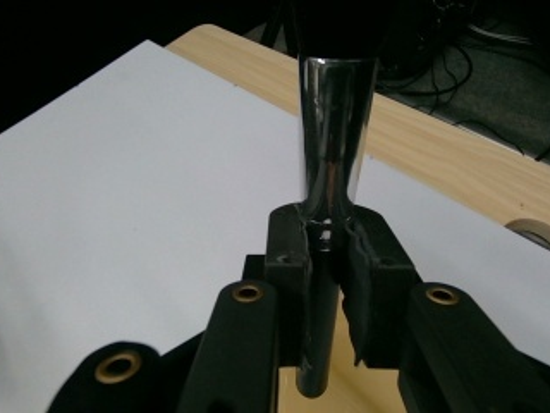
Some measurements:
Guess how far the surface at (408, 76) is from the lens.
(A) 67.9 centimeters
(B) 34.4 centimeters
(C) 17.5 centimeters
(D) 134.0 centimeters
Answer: (D) 134.0 centimeters
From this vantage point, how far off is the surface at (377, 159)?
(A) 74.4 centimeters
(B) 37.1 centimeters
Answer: (B) 37.1 centimeters
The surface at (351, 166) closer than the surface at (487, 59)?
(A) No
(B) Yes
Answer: (B) Yes
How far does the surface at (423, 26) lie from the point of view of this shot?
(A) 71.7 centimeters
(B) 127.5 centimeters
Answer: (B) 127.5 centimeters
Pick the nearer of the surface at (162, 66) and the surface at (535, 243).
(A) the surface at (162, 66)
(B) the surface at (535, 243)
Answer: (B) the surface at (535, 243)
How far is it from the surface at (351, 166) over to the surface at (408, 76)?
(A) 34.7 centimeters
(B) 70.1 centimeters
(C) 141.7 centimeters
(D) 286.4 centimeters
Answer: (C) 141.7 centimeters
